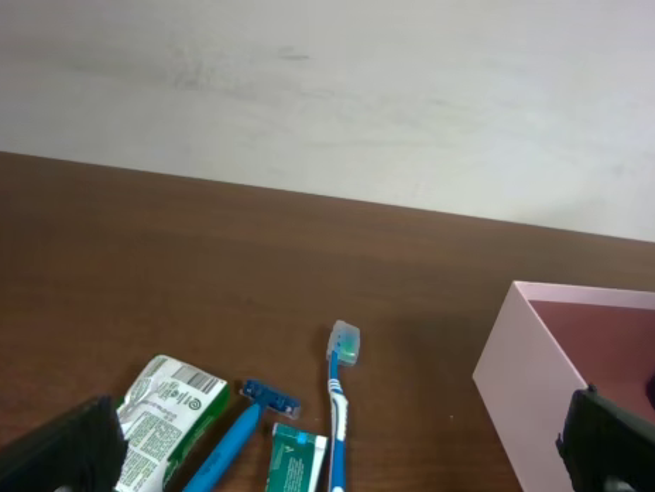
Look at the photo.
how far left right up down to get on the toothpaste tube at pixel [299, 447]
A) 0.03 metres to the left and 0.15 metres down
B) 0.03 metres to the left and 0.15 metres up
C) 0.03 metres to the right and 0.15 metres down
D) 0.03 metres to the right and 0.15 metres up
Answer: A) 0.03 metres to the left and 0.15 metres down
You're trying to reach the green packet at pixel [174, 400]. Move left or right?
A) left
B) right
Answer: A) left
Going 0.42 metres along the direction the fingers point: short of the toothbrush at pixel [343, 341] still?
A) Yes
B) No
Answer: B) No
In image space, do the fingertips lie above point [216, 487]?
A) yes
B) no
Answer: A) yes
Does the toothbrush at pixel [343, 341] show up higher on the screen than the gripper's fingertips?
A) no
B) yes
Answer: B) yes
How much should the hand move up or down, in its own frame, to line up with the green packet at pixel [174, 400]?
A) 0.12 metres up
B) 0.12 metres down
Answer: B) 0.12 metres down
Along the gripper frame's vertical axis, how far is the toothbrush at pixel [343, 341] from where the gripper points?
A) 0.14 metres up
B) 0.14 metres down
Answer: B) 0.14 metres down
